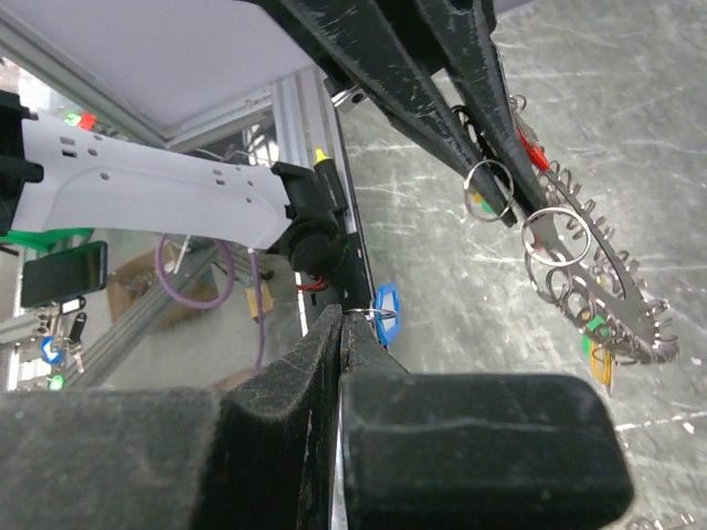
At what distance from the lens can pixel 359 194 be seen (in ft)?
1.816

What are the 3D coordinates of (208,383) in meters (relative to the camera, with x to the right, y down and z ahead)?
(-0.203, 0.161, 0.573)

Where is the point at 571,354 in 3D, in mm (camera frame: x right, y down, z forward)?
(207, 92, 426)

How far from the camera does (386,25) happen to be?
13.1 centimetres

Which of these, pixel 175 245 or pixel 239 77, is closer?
pixel 175 245

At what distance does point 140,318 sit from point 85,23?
379 millimetres

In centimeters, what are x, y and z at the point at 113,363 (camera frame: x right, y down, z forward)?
(-35.6, 14.6, 61.6)

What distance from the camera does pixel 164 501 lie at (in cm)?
3.5

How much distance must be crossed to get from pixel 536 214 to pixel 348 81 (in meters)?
0.099

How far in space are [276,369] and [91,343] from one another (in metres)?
0.663

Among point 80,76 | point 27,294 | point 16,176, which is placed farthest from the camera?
point 27,294

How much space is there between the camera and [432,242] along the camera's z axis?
504 millimetres

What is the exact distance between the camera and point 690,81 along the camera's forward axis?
464 mm

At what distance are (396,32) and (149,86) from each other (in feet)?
1.970

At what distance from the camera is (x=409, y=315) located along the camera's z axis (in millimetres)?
489

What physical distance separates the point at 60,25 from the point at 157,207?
0.372m

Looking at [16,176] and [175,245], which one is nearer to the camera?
[16,176]

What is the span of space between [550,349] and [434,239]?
0.171 metres

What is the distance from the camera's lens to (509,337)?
44.9cm

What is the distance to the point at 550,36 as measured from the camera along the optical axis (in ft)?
1.744

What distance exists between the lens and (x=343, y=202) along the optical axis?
1.771 ft

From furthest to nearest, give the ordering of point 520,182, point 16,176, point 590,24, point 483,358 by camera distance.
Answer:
point 590,24 > point 483,358 > point 16,176 > point 520,182

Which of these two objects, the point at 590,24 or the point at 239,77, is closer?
the point at 590,24
